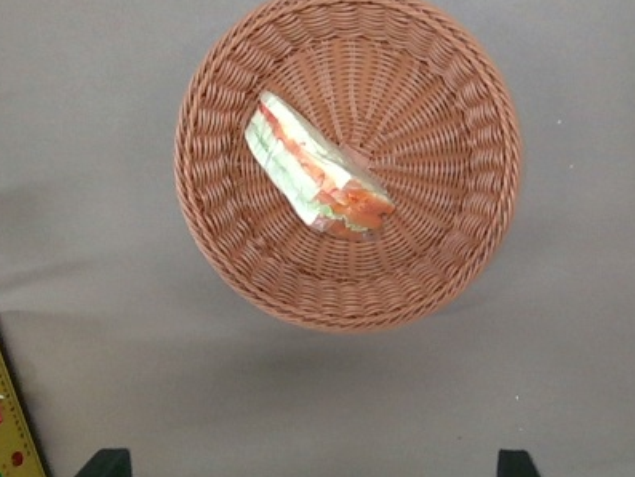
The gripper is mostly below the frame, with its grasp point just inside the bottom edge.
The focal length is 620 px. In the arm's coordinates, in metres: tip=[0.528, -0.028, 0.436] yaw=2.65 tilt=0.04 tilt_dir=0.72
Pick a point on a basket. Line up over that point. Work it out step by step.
Basket: at (381, 69)
Spot straight below the gripper: (356, 223)
Error right in the image ≈ 0.024 m
Error up in the image ≈ 0.140 m
Image right, in the arm's axes = (cos(yaw), sin(yaw)) = (cos(2.65), sin(2.65)) = (-0.882, 0.472)
Image up, in the arm's axes = (-sin(yaw), cos(yaw)) = (-0.472, -0.882)
Move = error right · image right + error up · image up = 0.024 · (-0.882, 0.472) + 0.140 · (-0.472, -0.882) = (-0.087, -0.112) m
New position = tip + move = (0.528, -0.028) + (-0.087, -0.112) = (0.441, -0.140) m
Distance to move = √((-0.087)² + (-0.112)²) = 0.142 m
Already lined up (within 0.02 m)? 0.142 ≥ 0.02, so no
